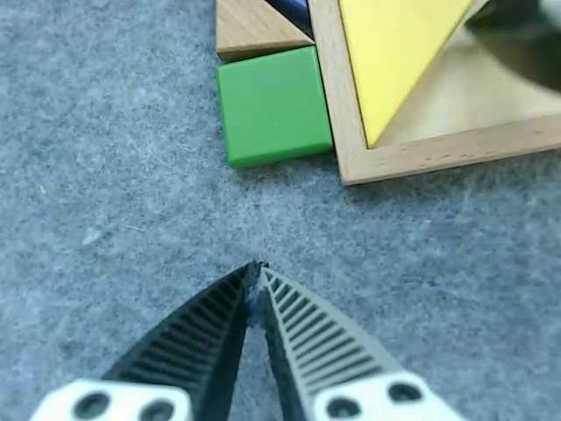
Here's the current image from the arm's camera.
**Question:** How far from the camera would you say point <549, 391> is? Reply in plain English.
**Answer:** From the viewpoint of this photo, point <549, 391> is 11.8 cm away.

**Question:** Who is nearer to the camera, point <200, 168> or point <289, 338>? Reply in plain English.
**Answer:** Measured from the camera, the closer of point <200, 168> and point <289, 338> is point <289, 338>.

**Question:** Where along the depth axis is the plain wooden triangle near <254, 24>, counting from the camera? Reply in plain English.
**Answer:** The plain wooden triangle near <254, 24> appears at a camera distance of 13.2 cm.

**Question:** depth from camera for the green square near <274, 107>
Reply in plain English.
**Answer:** The estimated depth of the green square near <274, 107> from the camera is 12.9 cm.

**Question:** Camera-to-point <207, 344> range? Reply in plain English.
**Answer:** The distance from the camera to point <207, 344> comes out to 9.4 cm.

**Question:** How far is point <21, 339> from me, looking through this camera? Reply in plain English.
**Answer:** From the viewpoint of this photo, point <21, 339> is 14.1 cm away.

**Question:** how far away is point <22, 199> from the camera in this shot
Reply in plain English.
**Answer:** The estimated depth of point <22, 199> from the camera is 14.7 cm.

